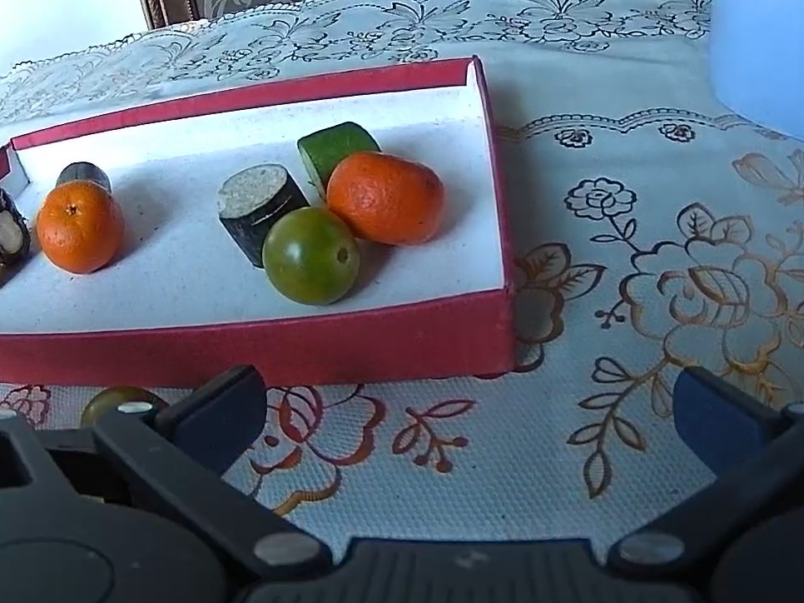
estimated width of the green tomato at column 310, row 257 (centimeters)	3.3
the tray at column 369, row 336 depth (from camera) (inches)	6.8
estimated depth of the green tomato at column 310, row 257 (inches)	8.0
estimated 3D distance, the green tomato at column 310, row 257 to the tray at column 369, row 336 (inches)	1.7
